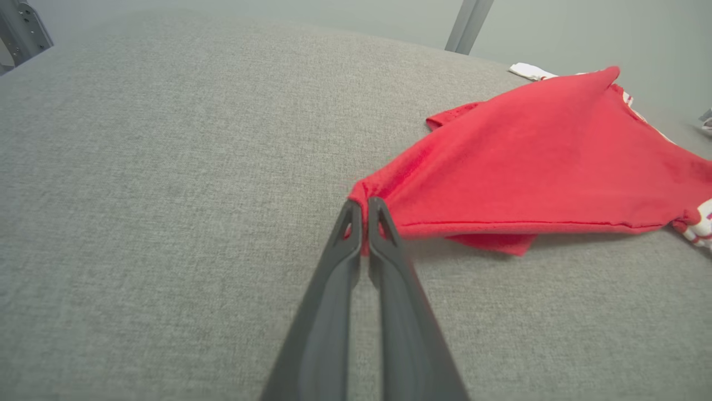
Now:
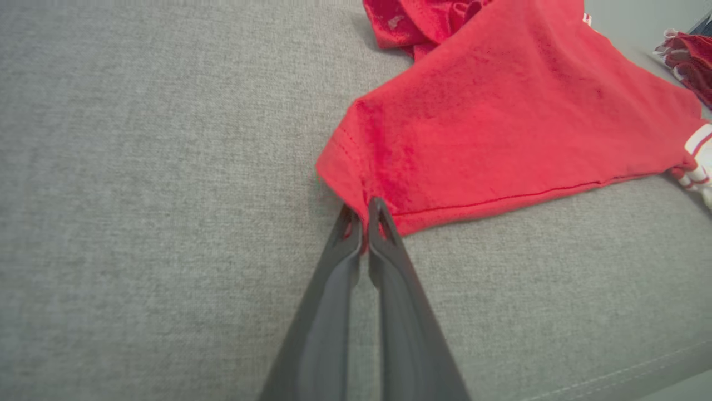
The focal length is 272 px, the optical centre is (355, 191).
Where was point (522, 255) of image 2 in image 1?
[608, 370]
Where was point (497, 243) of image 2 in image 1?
[585, 359]
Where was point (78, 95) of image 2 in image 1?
[247, 229]
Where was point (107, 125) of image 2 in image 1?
[272, 256]
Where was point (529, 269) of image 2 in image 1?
[615, 384]
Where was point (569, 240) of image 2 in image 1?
[648, 352]
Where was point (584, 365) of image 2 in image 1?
out of view
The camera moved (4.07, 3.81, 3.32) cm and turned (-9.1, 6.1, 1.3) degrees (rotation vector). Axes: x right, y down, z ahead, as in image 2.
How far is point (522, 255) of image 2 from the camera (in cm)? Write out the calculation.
Same point in image 1: (608, 370)
Lens distortion: too large to triangulate
Depth by eye ≈ 12.9 cm
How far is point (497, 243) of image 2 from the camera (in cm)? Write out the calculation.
Same point in image 1: (585, 359)
Lens distortion: too large to triangulate
Depth by eye ≈ 12.7 cm
